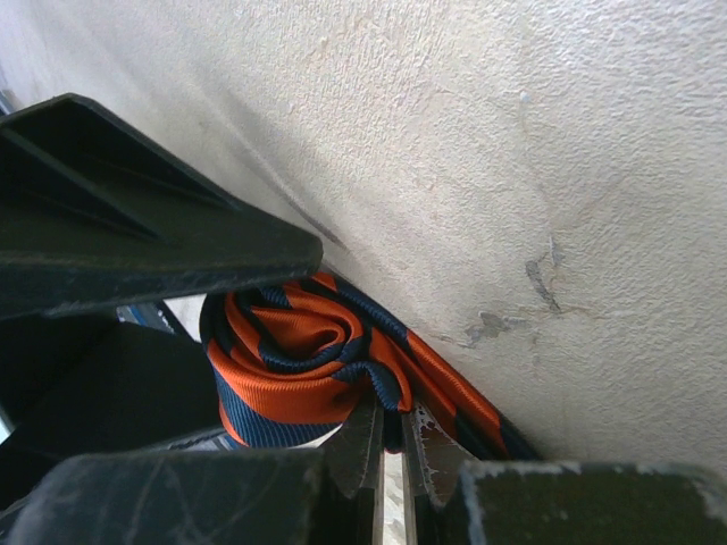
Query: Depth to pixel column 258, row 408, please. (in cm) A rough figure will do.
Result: 13cm
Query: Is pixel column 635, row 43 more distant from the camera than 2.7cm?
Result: Yes
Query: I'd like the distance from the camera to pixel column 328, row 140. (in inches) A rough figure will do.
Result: 5in
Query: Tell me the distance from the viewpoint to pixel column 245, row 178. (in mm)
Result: 174mm
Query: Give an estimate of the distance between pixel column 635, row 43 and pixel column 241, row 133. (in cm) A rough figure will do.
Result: 12cm
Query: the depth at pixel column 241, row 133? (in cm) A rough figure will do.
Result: 16cm
